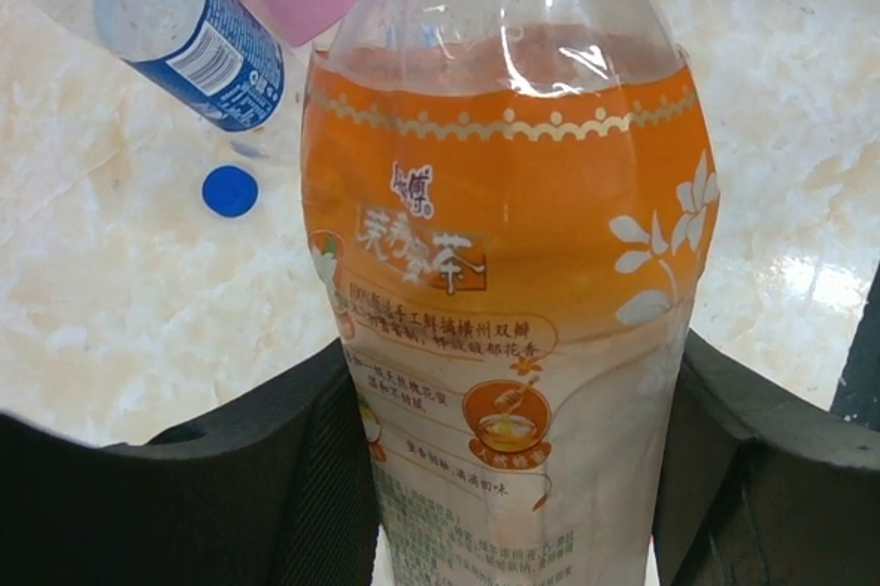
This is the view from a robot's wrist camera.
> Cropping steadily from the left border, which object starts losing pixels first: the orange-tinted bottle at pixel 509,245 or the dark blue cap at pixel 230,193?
the dark blue cap
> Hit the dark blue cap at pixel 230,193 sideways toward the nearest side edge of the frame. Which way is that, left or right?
left
